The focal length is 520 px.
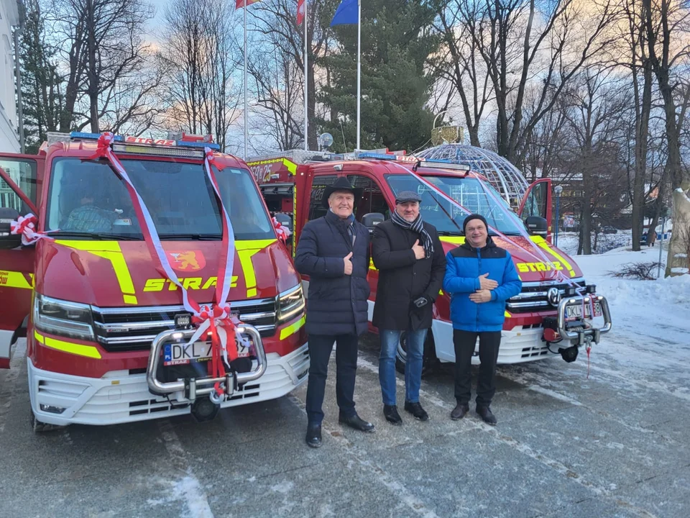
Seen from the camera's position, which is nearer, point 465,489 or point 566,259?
point 465,489

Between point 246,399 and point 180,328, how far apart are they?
703 millimetres

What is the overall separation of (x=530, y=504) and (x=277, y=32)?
30088mm

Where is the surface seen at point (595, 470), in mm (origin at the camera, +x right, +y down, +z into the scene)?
(1771, 1497, 3678)

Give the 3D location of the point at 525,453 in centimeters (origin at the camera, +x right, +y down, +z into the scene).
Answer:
(136, 147, 393)

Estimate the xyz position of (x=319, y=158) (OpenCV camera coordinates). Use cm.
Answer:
(-43, -168, 870)

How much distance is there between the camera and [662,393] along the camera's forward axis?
5.24m

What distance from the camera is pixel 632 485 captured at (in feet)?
11.5

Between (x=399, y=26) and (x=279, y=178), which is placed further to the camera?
(x=399, y=26)

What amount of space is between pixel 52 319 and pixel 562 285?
4.43m

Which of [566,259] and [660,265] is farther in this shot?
[660,265]

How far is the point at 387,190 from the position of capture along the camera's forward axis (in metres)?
5.94

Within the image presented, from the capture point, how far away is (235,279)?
387 cm

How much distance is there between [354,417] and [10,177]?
12.9 ft

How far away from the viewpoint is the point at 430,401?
195 inches

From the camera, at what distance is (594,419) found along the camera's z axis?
456cm

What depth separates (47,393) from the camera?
333 centimetres

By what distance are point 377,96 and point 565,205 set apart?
1935 cm

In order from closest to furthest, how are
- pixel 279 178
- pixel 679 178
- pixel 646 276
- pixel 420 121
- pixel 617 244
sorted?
pixel 279 178
pixel 646 276
pixel 679 178
pixel 420 121
pixel 617 244

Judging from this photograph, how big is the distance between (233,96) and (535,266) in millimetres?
28316

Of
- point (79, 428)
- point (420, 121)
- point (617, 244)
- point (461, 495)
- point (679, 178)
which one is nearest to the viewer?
point (461, 495)

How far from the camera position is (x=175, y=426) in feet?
14.0

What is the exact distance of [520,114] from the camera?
74.4ft
